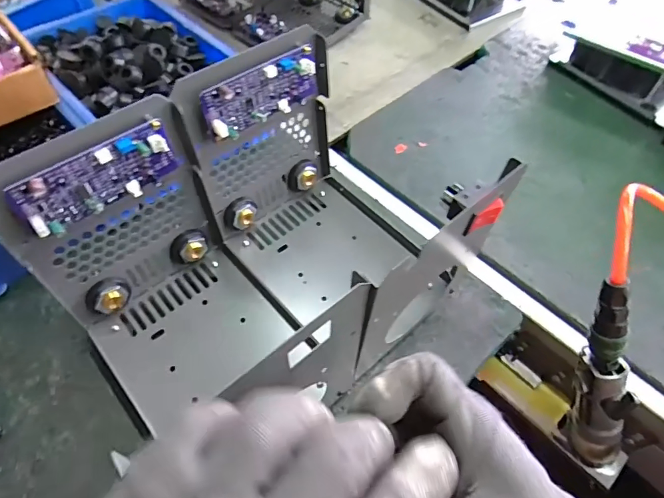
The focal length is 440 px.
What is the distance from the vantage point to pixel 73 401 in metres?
0.393

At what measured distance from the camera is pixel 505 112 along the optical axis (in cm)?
62.9

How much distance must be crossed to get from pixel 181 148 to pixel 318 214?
180mm

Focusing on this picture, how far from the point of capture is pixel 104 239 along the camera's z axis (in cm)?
37.5

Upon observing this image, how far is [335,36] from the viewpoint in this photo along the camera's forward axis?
0.731 m

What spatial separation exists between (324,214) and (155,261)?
0.612 feet

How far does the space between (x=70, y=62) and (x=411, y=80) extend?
1.505 ft

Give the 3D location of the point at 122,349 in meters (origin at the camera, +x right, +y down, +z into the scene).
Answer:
(-0.193, 0.092, 0.406)

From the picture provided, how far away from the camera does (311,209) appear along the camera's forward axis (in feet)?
1.665

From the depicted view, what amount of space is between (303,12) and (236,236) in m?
0.481

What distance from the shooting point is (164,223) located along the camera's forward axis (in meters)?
0.405

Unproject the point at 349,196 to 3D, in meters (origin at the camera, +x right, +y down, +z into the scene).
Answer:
(0.020, -0.062, 0.516)

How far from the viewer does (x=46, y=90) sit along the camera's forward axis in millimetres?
477

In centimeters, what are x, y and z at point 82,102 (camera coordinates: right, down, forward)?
(-27.9, -16.4, 49.5)

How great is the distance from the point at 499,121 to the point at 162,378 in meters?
0.535

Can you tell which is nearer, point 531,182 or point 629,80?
point 531,182

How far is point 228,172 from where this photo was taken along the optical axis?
1.412 feet

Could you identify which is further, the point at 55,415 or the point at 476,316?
the point at 476,316

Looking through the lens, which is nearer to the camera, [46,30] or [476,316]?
[476,316]

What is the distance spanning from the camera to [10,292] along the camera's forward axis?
451 mm

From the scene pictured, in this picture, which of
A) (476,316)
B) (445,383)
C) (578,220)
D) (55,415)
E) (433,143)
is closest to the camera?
(445,383)

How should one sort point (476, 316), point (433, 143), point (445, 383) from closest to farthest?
1. point (445, 383)
2. point (476, 316)
3. point (433, 143)

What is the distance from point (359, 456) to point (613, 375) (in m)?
0.321
